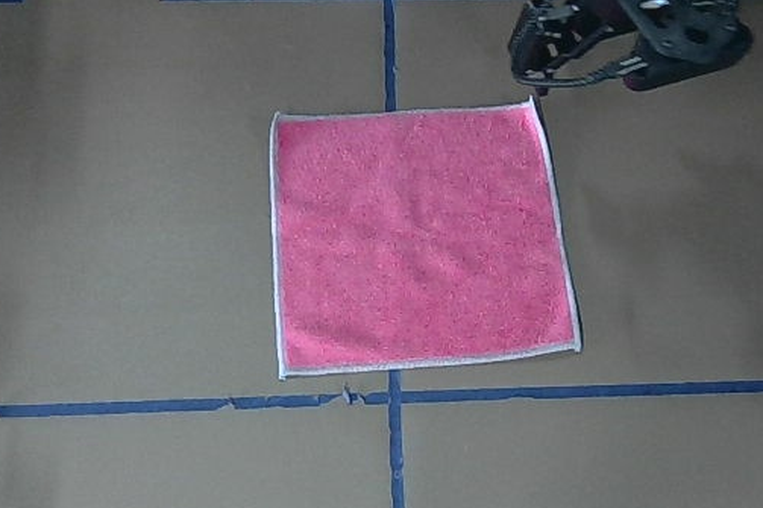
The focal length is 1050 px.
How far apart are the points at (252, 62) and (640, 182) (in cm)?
37.0
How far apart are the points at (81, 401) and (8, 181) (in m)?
0.212
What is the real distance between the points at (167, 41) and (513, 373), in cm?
44.6
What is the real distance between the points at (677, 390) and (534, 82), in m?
0.313
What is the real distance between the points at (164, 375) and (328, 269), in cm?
15.7
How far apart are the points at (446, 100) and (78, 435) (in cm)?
42.5
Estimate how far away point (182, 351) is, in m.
0.844
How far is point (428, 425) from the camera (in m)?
0.823
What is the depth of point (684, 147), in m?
0.941
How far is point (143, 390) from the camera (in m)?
0.825
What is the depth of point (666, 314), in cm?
87.6
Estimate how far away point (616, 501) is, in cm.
80.9
